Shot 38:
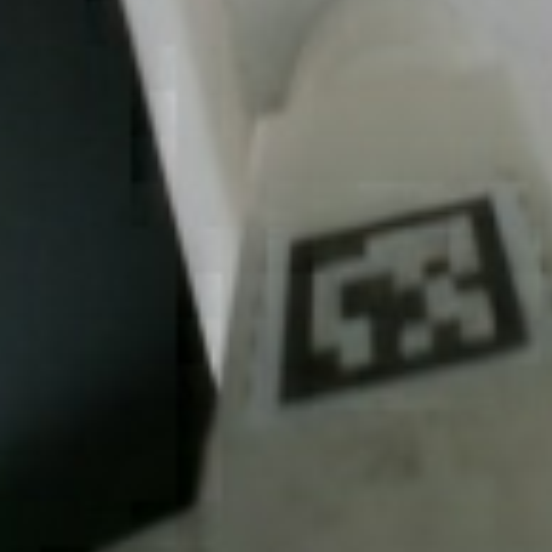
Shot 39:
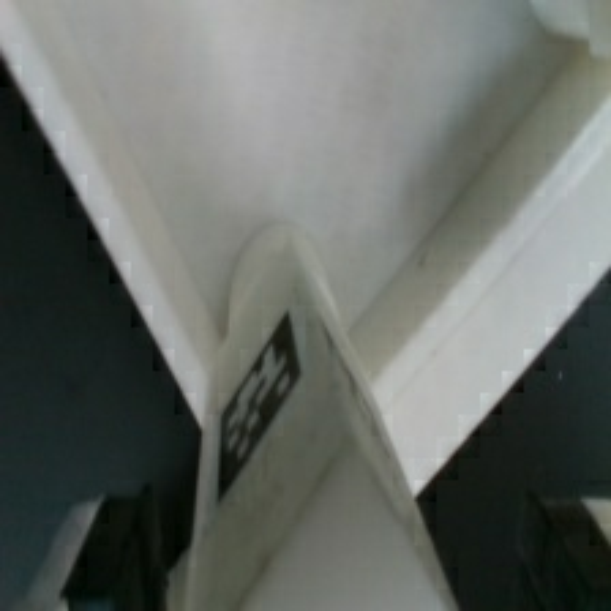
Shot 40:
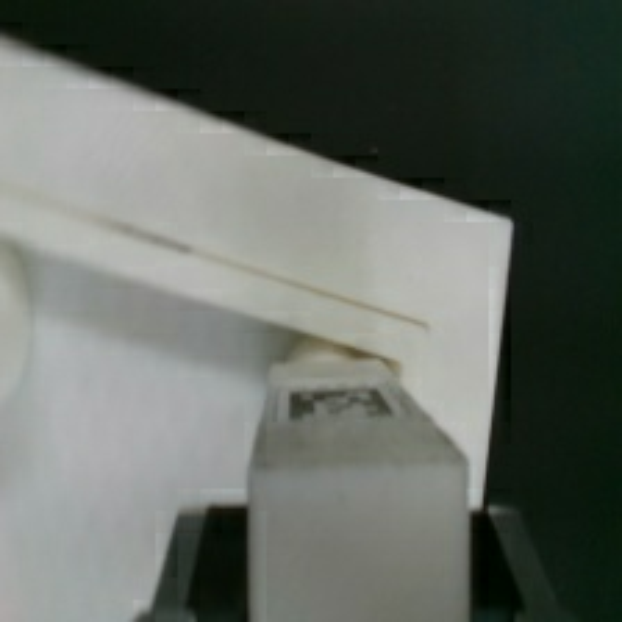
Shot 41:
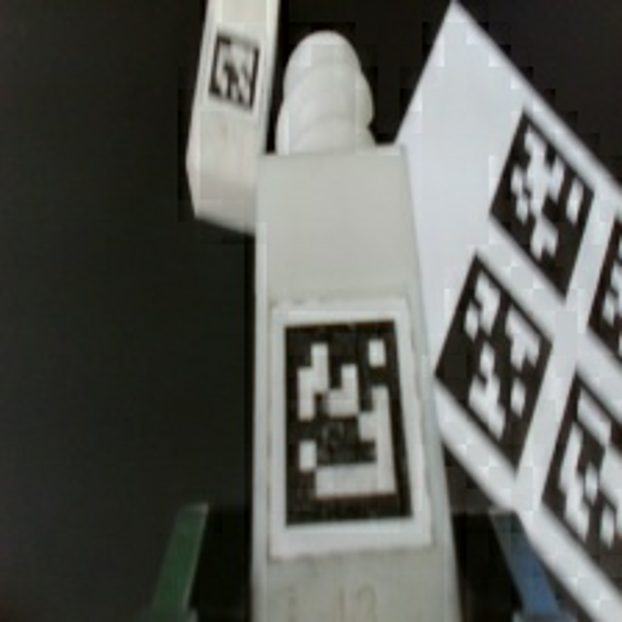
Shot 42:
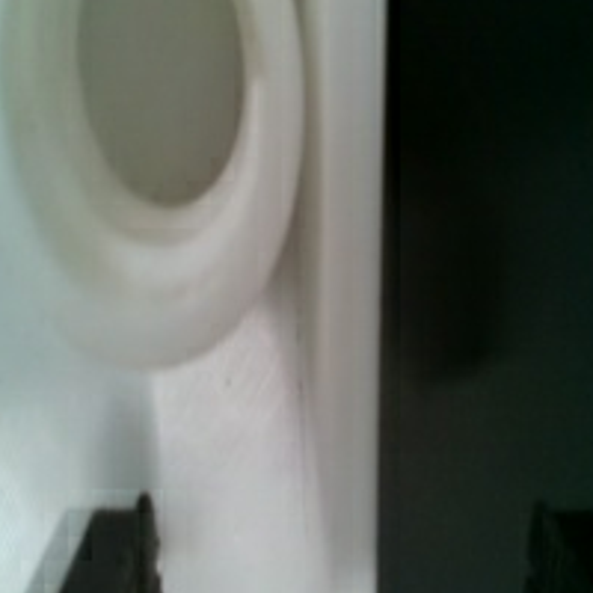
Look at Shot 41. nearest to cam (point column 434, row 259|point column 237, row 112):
Point column 237, row 112
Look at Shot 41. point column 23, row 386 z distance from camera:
189 millimeters
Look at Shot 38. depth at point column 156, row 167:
148 millimeters
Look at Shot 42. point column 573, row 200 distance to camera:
99 millimeters
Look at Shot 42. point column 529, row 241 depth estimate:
100 millimeters
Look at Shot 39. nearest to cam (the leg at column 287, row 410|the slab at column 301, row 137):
The leg
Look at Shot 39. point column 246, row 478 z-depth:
73 millimeters
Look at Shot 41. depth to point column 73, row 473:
187 millimeters
